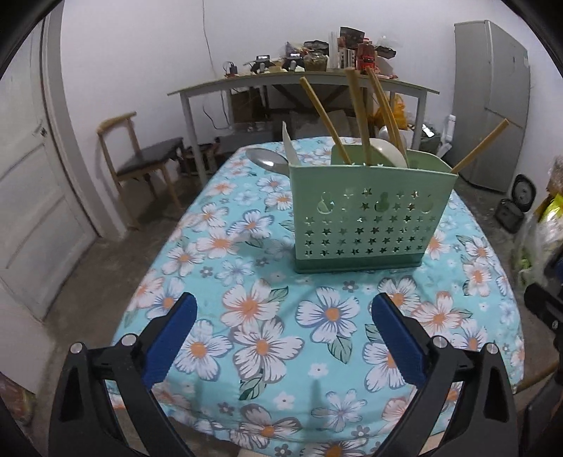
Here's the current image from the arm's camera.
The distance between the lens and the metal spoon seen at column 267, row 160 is 24 cm.
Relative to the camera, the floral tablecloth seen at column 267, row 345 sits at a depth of 20 cm.
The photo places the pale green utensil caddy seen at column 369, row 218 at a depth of 21 cm.
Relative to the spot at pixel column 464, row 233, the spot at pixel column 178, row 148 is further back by 88 cm.
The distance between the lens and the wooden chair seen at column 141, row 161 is 94 cm.
